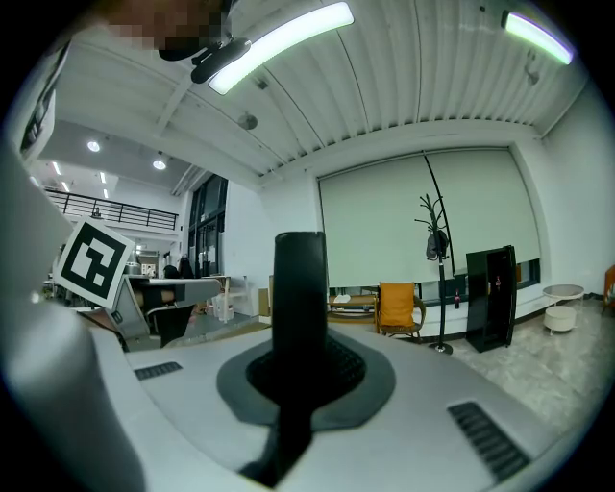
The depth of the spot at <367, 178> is 78.8 inches.
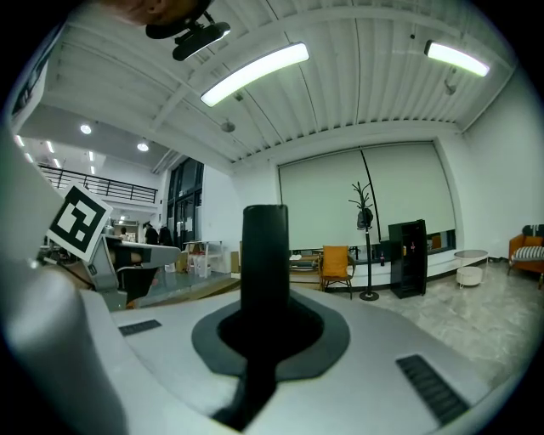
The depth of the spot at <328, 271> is 69.6 inches.
